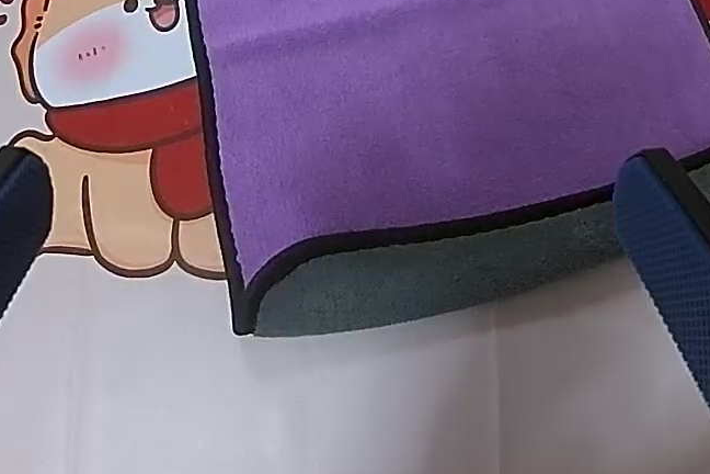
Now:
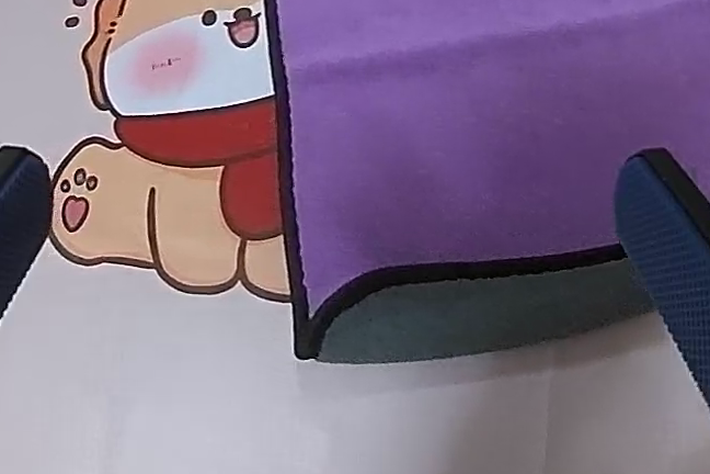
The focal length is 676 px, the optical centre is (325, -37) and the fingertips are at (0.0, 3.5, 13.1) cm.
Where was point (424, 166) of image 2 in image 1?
[355, 135]
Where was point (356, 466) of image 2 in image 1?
[313, 442]
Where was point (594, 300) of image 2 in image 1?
[534, 258]
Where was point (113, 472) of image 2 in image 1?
[81, 466]
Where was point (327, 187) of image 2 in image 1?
[256, 163]
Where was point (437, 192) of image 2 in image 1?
[370, 161]
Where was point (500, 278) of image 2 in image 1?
[432, 241]
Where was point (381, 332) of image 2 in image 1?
[316, 303]
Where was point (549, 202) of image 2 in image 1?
[485, 162]
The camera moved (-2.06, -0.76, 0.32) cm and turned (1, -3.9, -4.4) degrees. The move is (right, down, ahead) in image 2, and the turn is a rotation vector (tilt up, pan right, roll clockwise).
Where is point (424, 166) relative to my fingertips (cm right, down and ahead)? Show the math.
Same point in image 1: (355, 135)
Lens distortion: too large to triangulate
Estimated depth ≈ 32.3 cm
Right of the camera ≈ 4.9 cm
Down from the camera ≈ 10.1 cm
From the fingertips = (right, down, depth) - fingertips = (4.9, 10.1, 32.3) - (0.0, 3.5, 13.1) = (4.9, 6.6, 19.2) cm
If I closed now, would that point be between the fingertips? no
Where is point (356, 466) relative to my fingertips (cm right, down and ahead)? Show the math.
Same point in image 1: (313, 442)
Lens distortion: too large to triangulate
Estimated depth ≈ 24.2 cm
Right of the camera ≈ 1.4 cm
Down from the camera ≈ 22.6 cm
From the fingertips = (right, down, depth) - fingertips = (1.4, 22.6, 24.2) - (0.0, 3.5, 13.1) = (1.4, 19.1, 11.1) cm
If I closed now, would that point be between the fingertips? no
